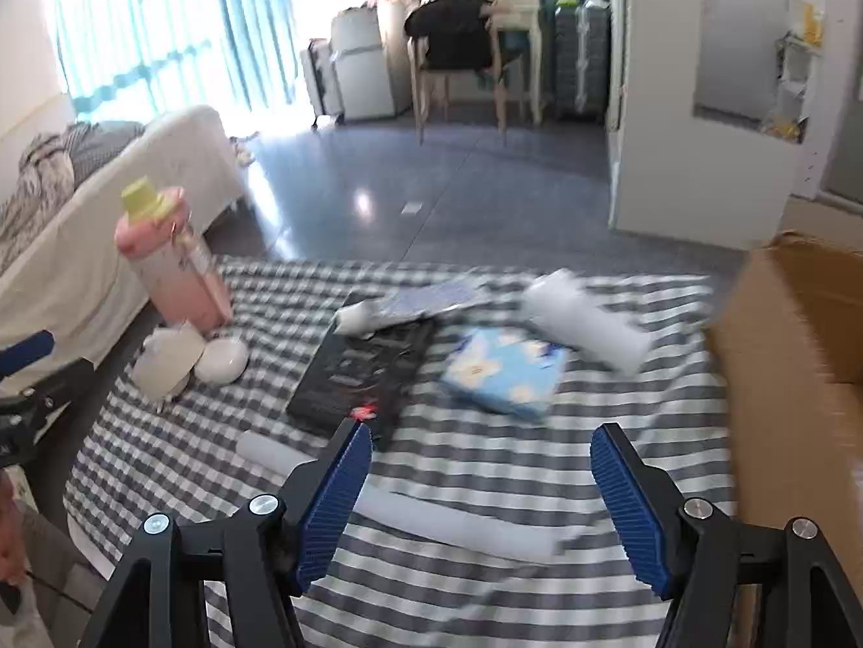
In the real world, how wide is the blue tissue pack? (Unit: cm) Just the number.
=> 7.5
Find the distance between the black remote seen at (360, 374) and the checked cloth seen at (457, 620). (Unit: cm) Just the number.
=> 17.3
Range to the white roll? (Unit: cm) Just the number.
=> 27.3
